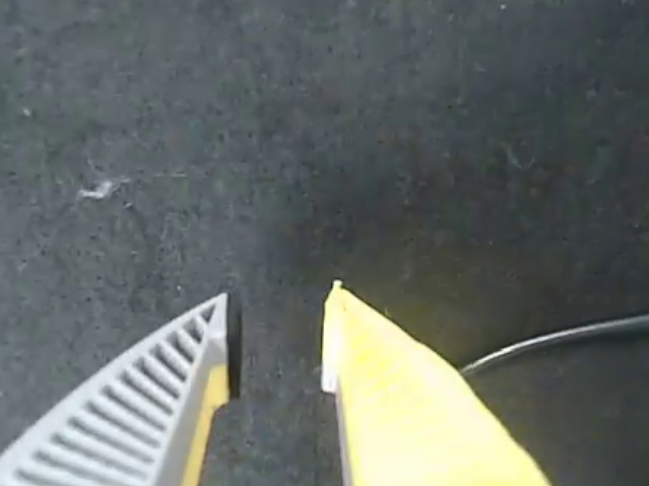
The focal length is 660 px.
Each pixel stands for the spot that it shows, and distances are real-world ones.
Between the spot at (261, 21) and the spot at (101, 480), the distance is 9 centimeters.
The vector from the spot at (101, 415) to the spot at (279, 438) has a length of 6 centimeters.
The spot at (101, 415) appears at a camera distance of 9 centimeters.
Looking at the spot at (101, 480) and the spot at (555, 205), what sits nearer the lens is the spot at (101, 480).
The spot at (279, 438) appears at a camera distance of 15 centimeters.
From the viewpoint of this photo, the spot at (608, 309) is 14 centimeters away.
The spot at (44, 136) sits 14 centimeters from the camera.
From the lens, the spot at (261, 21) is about 13 centimeters away.
